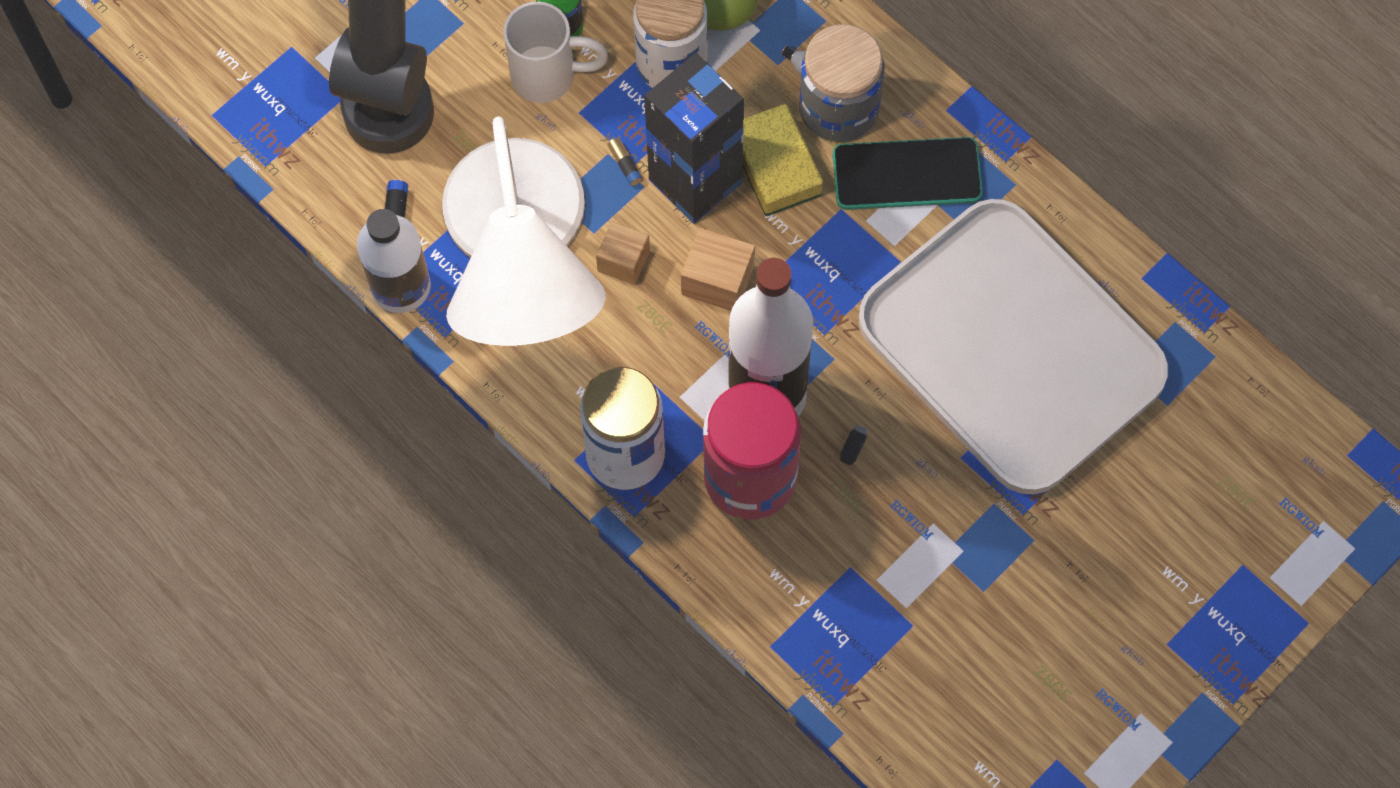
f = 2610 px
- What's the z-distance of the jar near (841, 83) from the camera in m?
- Around 2.53 m.
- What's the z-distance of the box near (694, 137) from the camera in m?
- Around 2.42 m.
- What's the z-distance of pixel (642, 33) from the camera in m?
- Around 2.56 m.
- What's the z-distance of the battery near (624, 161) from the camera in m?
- Around 2.61 m.
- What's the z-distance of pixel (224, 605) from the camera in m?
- Around 3.25 m.
